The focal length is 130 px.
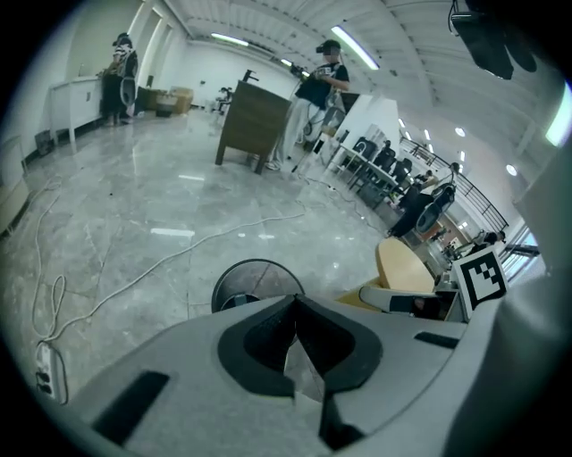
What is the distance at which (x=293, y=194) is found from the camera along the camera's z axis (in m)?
1.347

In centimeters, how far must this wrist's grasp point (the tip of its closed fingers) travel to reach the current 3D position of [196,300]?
51.3

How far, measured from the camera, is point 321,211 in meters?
1.370

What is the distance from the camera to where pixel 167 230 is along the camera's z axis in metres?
0.512

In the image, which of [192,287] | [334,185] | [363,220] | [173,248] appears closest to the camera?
[192,287]

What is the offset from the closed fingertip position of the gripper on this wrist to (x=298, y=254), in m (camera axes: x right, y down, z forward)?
(0.034, 0.104, 0.701)

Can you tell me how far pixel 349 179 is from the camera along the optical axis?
335.8cm

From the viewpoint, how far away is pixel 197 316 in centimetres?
37.1

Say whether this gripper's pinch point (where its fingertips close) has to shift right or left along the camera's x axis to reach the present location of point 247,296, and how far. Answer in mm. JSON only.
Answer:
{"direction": "left", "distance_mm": 191}

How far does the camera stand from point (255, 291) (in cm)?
48.9

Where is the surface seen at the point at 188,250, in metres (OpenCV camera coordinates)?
(-0.459, 0.095, 0.511)

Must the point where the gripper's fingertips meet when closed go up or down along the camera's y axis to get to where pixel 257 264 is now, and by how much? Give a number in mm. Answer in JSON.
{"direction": "down", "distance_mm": 48}

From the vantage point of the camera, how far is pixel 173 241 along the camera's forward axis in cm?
49.9

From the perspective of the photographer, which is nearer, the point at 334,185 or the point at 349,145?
the point at 334,185

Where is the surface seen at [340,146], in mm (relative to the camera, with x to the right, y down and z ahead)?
(1354, -2330, 3377)

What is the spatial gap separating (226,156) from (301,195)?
36.94 inches

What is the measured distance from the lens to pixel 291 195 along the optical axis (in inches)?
52.02

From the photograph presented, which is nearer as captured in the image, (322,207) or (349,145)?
(322,207)

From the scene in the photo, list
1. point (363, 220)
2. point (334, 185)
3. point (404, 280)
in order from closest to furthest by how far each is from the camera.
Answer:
point (404, 280) → point (363, 220) → point (334, 185)

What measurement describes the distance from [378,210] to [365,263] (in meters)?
2.143

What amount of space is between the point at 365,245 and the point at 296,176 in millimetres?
1246

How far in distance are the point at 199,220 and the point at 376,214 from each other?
9.769 feet

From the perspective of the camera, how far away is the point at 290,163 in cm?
211.6

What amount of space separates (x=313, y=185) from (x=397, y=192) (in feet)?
8.399

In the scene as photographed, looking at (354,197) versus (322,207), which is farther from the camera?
(354,197)

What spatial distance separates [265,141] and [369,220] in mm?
1851

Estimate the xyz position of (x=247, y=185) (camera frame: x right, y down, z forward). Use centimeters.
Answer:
(-37.8, -36.9, 108.0)
